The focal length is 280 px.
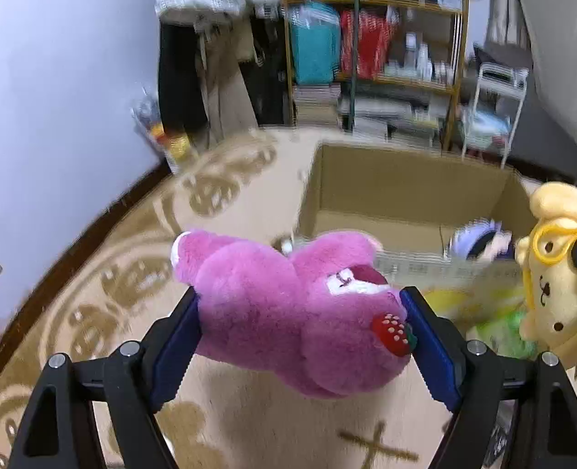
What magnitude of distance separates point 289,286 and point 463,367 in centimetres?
6.7

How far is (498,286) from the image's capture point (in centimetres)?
19.8

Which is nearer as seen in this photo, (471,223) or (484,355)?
(484,355)

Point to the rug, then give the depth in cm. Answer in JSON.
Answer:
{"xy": [133, 282], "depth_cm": 32.8}

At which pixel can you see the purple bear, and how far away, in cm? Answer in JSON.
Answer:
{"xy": [293, 305], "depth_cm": 9.8}

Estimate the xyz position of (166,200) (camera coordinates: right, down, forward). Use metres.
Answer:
(-0.207, -0.055, 0.442)

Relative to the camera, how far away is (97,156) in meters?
0.925

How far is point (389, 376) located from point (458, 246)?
24.6cm

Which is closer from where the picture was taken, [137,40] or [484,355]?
[484,355]

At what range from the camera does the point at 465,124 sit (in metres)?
0.833

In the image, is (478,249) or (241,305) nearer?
(241,305)

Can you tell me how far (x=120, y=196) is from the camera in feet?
3.614

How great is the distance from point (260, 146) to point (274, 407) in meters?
0.463

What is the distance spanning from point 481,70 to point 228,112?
39.26 inches

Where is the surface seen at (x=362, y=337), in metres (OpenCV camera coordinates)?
(0.025, 0.036, 0.090)

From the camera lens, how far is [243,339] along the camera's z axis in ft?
0.325

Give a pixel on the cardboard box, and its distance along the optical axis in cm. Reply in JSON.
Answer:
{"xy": [399, 191], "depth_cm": 31.9}

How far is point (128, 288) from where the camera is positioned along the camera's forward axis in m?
0.321

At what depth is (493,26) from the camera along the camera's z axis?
70.1cm

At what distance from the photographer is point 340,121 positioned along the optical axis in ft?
3.603
